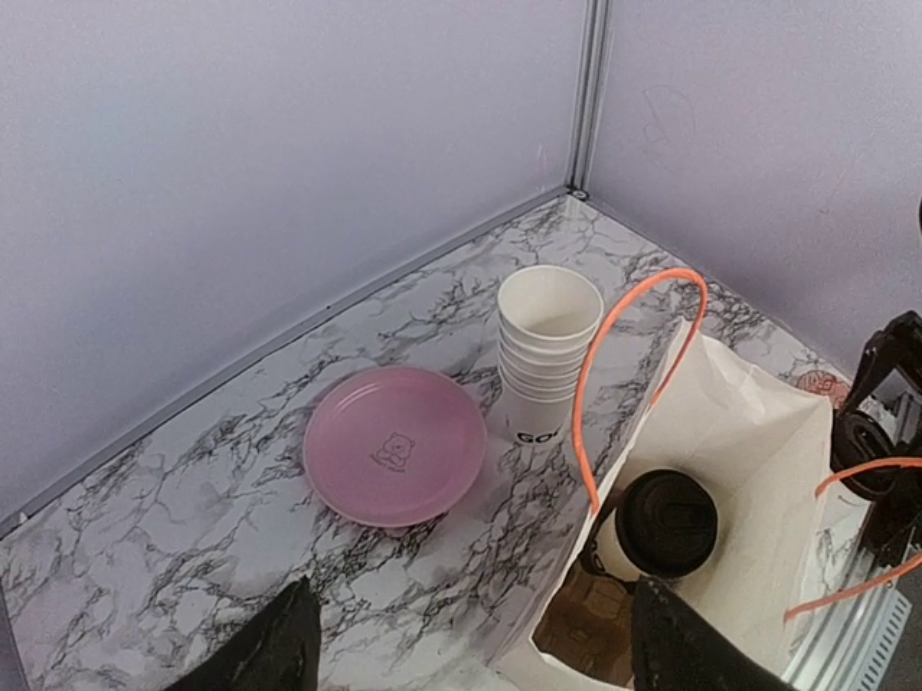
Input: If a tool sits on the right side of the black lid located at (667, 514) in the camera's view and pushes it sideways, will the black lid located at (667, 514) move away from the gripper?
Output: no
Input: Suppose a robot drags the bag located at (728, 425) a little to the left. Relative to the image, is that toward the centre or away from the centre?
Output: toward the centre
